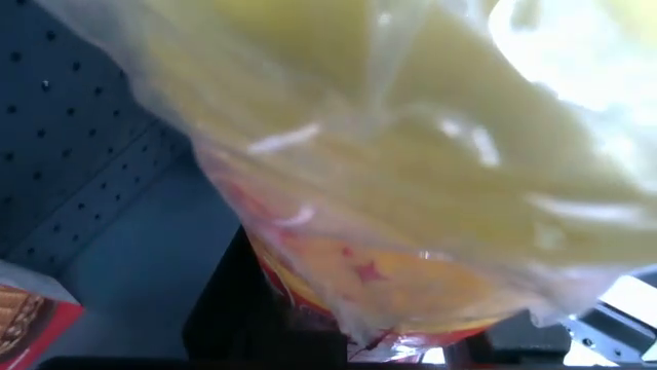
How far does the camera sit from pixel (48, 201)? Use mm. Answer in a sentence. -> The estimated depth of pixel (48, 201) from the camera is 263 mm.
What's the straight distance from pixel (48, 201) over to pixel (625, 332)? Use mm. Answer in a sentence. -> The real-world distance between pixel (48, 201) and pixel (625, 332) is approximately 592 mm.
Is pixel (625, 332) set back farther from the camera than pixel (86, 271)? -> Yes
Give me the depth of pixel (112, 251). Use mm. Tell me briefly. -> The photo places pixel (112, 251) at a depth of 309 mm.
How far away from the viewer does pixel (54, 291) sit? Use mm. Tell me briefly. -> The depth of pixel (54, 291) is 267 mm.
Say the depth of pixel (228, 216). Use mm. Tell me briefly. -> Pixel (228, 216) is at a depth of 329 mm.
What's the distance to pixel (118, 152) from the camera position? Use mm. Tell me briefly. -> In camera coordinates, pixel (118, 152) has a depth of 296 mm.
